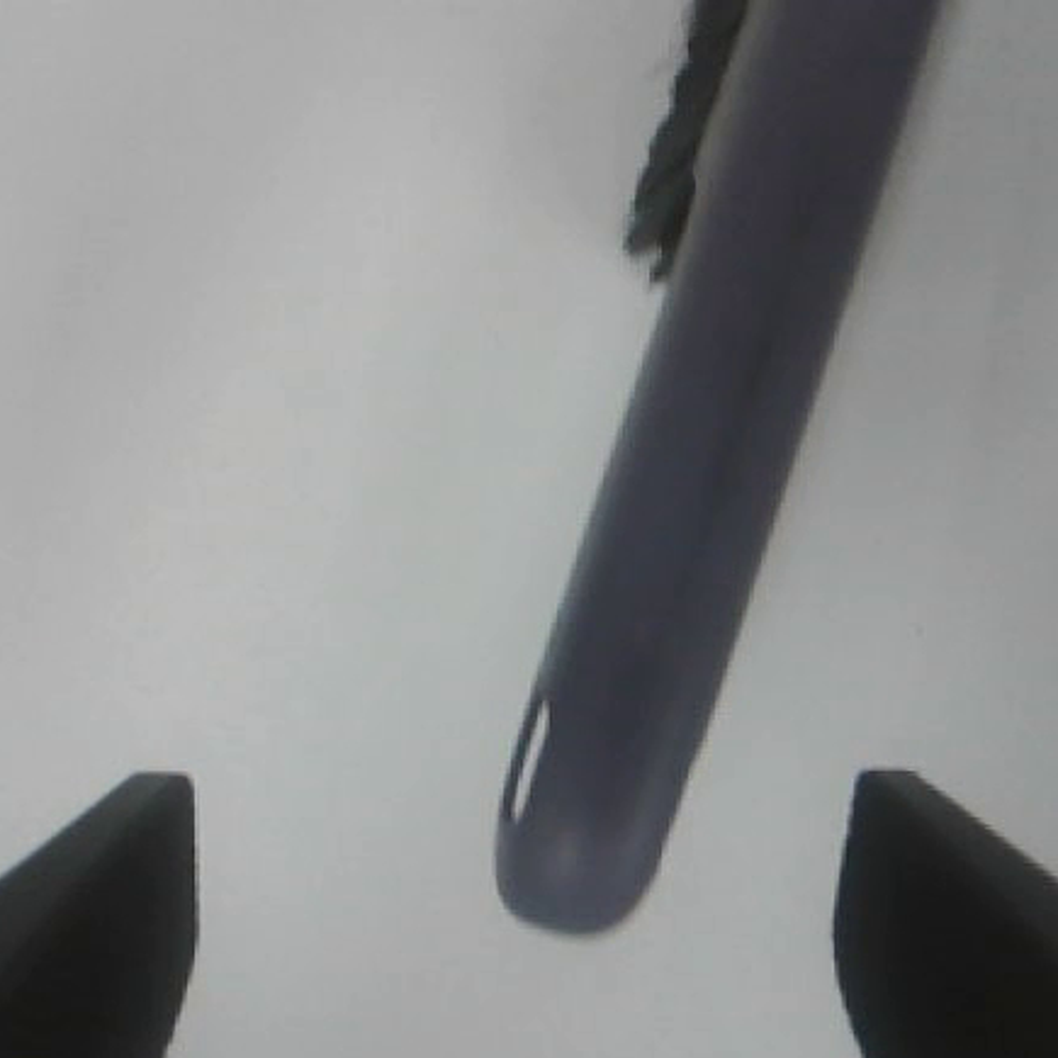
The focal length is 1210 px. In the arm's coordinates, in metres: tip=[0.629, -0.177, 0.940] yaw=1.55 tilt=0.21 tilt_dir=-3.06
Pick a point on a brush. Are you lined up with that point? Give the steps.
Brush: at (769, 156)
Where the gripper would land: (517, 539)
Gap right in the image ≈ 0.046 m
Gap up in the image ≈ 0.085 m
Image right, in the arm's axes = (cos(yaw), sin(yaw)) = (cos(1.55), sin(1.55)) = (0.021, 1.000)
Image up, in the arm's axes = (-sin(yaw), cos(yaw)) = (-1.000, 0.021)
Move = gap right × image right + gap up × image up = 0.046 × (0.021, 1.000) + 0.085 × (-1.000, 0.021) = (-0.084, 0.048) m
Goal = tip + move = (0.629, -0.177) + (-0.084, 0.048) = (0.545, -0.129) m
Length of the move = √((-0.084)² + 0.048²) = 0.097 m
Lined up (within 0.02 m)? 0.097 ≥ 0.02, so no
